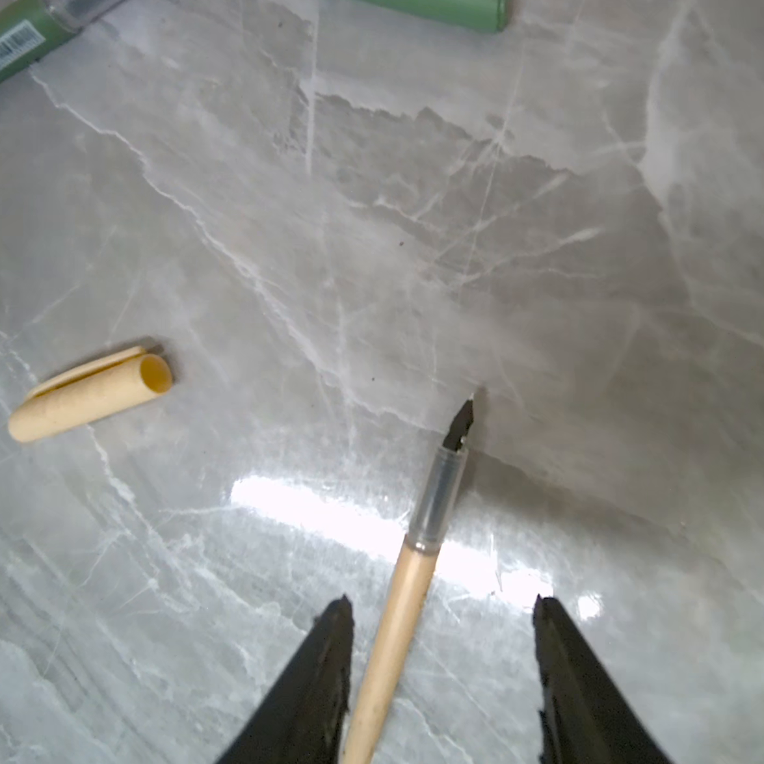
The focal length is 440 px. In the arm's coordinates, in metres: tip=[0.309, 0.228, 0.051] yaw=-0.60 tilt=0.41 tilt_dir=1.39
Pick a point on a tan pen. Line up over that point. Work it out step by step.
Tan pen: at (432, 513)
Where the gripper would land: (461, 536)
Error right in the picture ≈ -0.009 m
Error up in the picture ≈ 0.008 m
Picture right, in the arm's axes = (cos(yaw), sin(yaw)) = (cos(-0.60), sin(-0.60)) = (0.825, -0.565)
Picture up, in the arm's axes = (-sin(yaw), cos(yaw)) = (0.565, 0.825)
Move = error right × picture right + error up × picture up = -0.009 × (0.825, -0.565) + 0.008 × (0.565, 0.825) = (-0.003, 0.012) m
Target = tip + move = (0.309, 0.228) + (-0.003, 0.012) = (0.306, 0.240) m
Distance to move = √((-0.003)² + 0.012²) = 0.012 m
Already lined up (within 0.02 m)? 0.012 < 0.02, so yes
